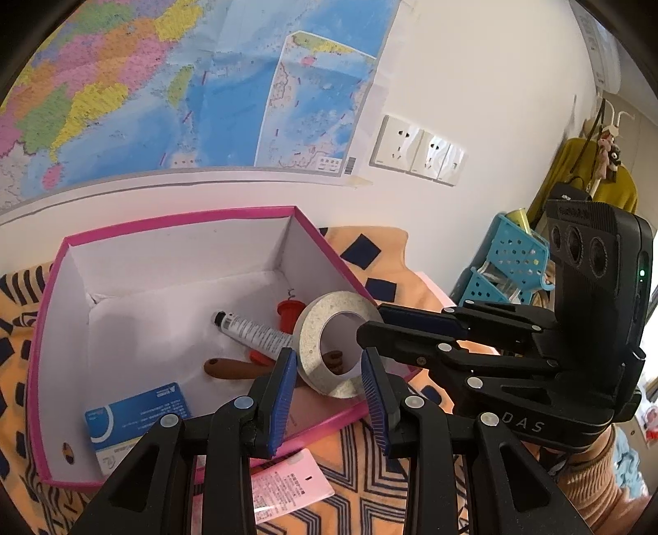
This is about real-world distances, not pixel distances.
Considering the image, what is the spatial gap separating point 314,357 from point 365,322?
1.32 inches

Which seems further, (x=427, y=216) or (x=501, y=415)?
(x=427, y=216)

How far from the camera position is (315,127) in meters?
0.28

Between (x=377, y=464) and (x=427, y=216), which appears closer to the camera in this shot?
(x=377, y=464)

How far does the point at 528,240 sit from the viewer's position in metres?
0.59

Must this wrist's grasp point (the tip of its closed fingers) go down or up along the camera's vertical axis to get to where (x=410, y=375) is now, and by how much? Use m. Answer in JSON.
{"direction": "down", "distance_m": 0.032}

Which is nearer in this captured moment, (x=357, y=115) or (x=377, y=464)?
(x=377, y=464)

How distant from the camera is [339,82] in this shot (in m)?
0.24

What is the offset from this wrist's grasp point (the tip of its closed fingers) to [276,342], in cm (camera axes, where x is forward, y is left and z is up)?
(12.2, 5.5, -2.0)

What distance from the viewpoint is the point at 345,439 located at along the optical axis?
223 mm

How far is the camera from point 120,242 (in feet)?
0.66

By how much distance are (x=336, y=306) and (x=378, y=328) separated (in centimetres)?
2.6

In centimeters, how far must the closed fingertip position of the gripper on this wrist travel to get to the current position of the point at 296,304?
16.7

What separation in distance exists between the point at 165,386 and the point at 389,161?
422mm

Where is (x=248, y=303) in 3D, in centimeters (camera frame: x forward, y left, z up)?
(31.0, 10.4, -1.7)

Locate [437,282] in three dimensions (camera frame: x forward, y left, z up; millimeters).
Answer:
(759, -343, 24)

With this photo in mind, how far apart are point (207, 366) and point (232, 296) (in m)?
0.11

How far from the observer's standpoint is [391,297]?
0.41m

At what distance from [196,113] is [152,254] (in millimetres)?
168

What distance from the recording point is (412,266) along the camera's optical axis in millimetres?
619

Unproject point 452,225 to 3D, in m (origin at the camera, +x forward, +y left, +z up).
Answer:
(0.586, -0.315, 0.165)

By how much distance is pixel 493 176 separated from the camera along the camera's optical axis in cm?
52.8

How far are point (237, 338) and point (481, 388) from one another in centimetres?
23.6

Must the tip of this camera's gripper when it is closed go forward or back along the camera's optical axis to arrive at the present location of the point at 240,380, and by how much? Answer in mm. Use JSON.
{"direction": "forward", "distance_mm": 105}

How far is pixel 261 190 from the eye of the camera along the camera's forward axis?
1.023ft

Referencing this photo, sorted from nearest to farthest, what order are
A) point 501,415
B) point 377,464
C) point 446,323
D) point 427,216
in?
1. point 501,415
2. point 446,323
3. point 377,464
4. point 427,216

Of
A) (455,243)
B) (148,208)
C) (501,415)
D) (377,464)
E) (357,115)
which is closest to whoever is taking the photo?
(501,415)
